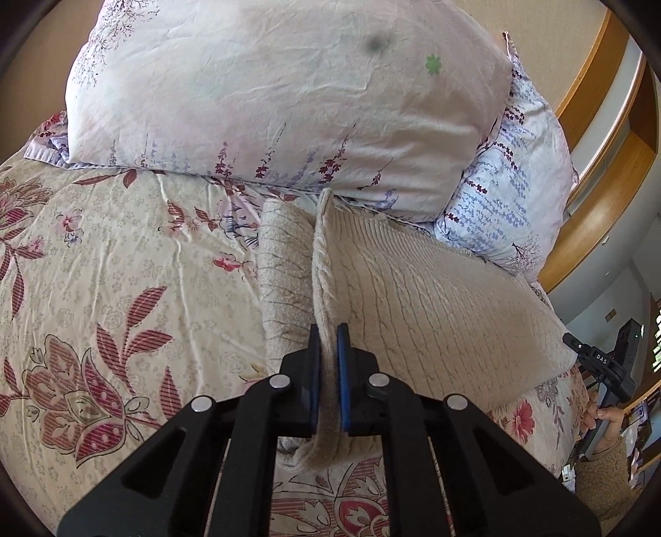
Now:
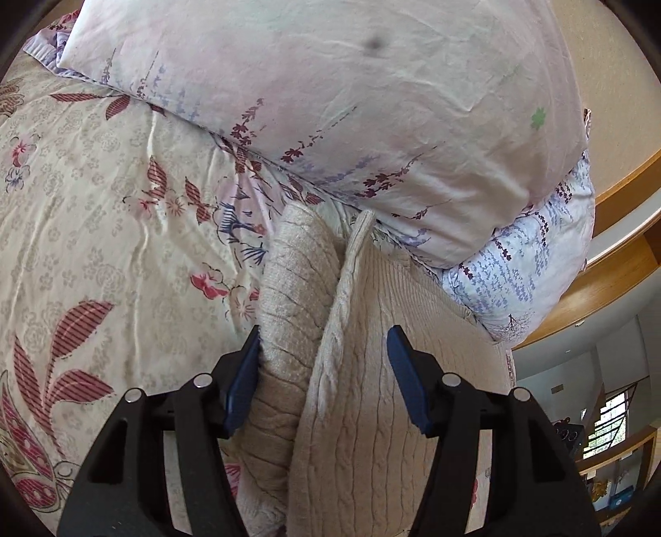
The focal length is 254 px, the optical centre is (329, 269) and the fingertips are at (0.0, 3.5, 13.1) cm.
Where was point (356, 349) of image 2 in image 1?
[349, 282]
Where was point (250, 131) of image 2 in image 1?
[227, 165]
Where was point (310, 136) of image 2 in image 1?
[266, 154]
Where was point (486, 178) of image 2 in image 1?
[412, 130]
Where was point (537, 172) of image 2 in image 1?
[467, 107]
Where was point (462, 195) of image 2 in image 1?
[400, 151]
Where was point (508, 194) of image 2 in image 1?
[445, 135]
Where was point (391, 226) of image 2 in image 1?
[362, 199]
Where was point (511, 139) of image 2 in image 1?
[415, 91]
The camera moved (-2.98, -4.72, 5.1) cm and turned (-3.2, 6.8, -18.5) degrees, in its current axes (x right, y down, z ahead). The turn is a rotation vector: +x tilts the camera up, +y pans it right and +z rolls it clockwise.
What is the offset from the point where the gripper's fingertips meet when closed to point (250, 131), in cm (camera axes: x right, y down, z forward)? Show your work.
Same point in image 1: (227, 165)
Lens distortion: too large to triangulate
Estimated depth: about 13.8 cm
Right of the camera: about -5.0 cm
Down from the camera: about -8.7 cm
Offset = (right, down, depth) - fingertips = (-5.0, -8.7, 13.8) - (0.0, 3.5, 13.1) = (-5.0, -12.2, 0.7) cm
Between the fingers? no
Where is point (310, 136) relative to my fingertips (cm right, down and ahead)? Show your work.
Same point in image 1: (266, 154)
Lens distortion: large, but it has little effect on this depth
With the camera's turn undone = (266, 154) rotated by (3.2, -6.8, 18.5) degrees = (276, 113)
Shift in x = 276 - 310 = -34 px
Pixels from centre = 276 - 329 = -53 px
Depth = (focal length * move right - pixels from centre * move ahead) / shift = (254 * (-2.98) - (-53) * 5.1) / (-34) = (-756.92 - (-270.3)) / (-34) = -486.62 / (-34) = 14.3 cm
Right of the camera: about -1.2 cm
Down from the camera: about -8.3 cm
Offset = (right, down, depth) - fingertips = (-1.2, -8.3, 14.3) - (0.0, 3.5, 13.1) = (-1.2, -11.8, 1.2) cm
Between the fingers? no
